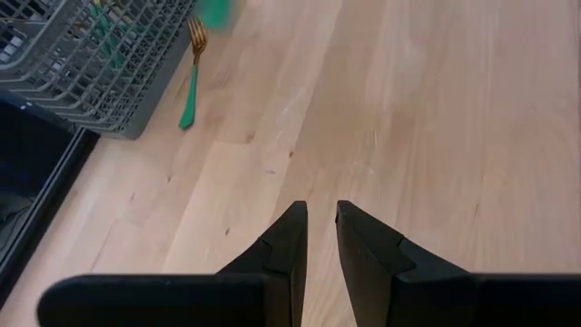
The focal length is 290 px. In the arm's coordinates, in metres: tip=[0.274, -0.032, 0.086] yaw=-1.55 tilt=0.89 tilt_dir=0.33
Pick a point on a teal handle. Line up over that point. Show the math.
Teal handle: pixel (186, 122)
Where the gripper would land: (363, 261)
Gap right in the image ≈ -0.178 m
Gap up in the image ≈ 0.164 m
Image right, in the arm's axes = (cos(yaw), sin(yaw)) = (cos(-1.55), sin(-1.55)) = (0.021, -1.000)
Image up, in the arm's axes = (-sin(yaw), cos(yaw)) = (1.000, 0.021)
Move = gap right · image right + gap up · image up = -0.178 · (0.021, -1.000) + 0.164 · (1.000, 0.021) = (0.160, 0.181) m
New position = tip + move = (0.274, -0.032) + (0.160, 0.181) = (0.434, 0.149) m
Length of the move = √(0.160² + 0.181²) = 0.242 m
Lined up to begin with (within 0.02 m)? 0.242 ≥ 0.02, so no
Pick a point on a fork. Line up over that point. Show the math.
Fork: pixel (198, 37)
Where the gripper would land: (363, 261)
Gap right in the image ≈ -0.183 m
Gap up in the image ≈ 0.299 m
Image right, in the arm's axes = (cos(yaw), sin(yaw)) = (cos(-1.55), sin(-1.55)) = (0.021, -1.000)
Image up, in the arm's axes = (-sin(yaw), cos(yaw)) = (1.000, 0.021)
Move = gap right · image right + gap up · image up = -0.183 · (0.021, -1.000) + 0.299 · (1.000, 0.021) = (0.295, 0.189) m
New position = tip + move = (0.274, -0.032) + (0.295, 0.189) = (0.569, 0.157) m
Length of the move = √(0.295² + 0.189²) = 0.350 m
Lined up to begin with (within 0.02 m)? 0.350 ≥ 0.02, so no
